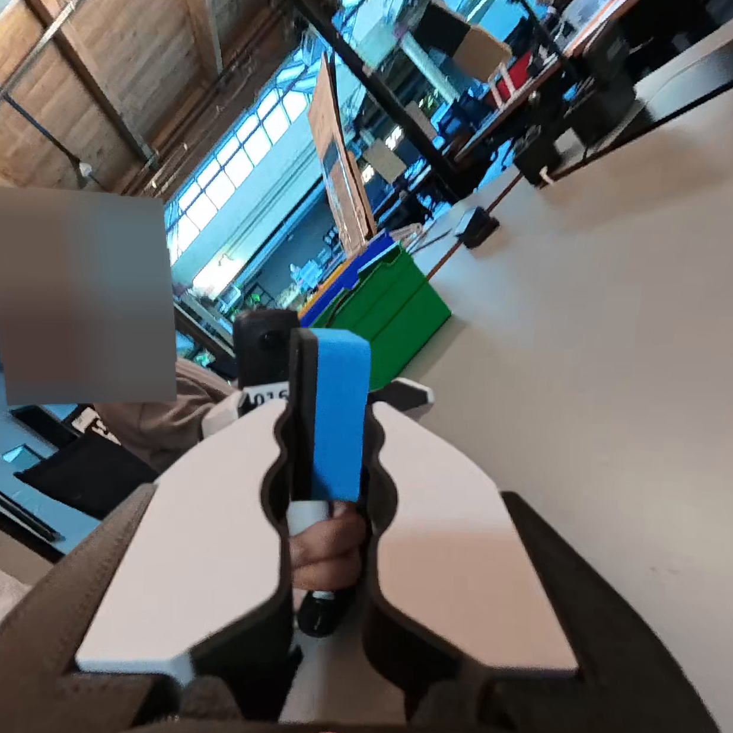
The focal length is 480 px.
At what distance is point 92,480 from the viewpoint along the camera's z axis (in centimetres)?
119.3

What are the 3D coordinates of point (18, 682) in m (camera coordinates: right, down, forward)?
(-0.044, 0.041, 0.052)

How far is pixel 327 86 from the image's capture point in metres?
1.33

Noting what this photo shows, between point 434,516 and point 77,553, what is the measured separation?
62mm

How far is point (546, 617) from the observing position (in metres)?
0.07

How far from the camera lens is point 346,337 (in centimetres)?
14.0

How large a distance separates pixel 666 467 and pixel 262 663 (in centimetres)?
17.9

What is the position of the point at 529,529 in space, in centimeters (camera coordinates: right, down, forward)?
(2.9, 3.1, 8.5)

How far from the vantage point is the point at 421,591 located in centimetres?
7.1

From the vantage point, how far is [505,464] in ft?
0.88

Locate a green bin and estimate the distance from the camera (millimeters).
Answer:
[384, 308], 553 millimeters

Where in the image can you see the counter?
(656, 418)

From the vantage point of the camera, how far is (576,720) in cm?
5.4

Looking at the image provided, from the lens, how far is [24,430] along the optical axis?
4.66m
